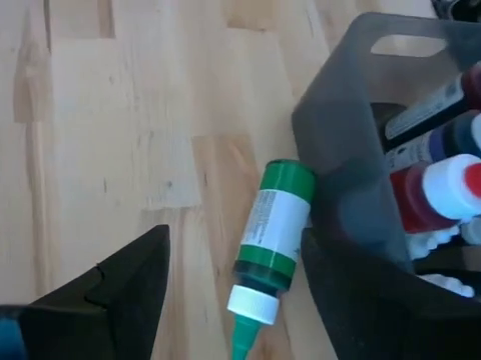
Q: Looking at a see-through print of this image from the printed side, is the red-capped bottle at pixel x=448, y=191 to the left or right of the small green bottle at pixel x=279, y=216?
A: Right.
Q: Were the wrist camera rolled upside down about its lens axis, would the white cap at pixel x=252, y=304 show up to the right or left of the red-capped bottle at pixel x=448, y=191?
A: Right.
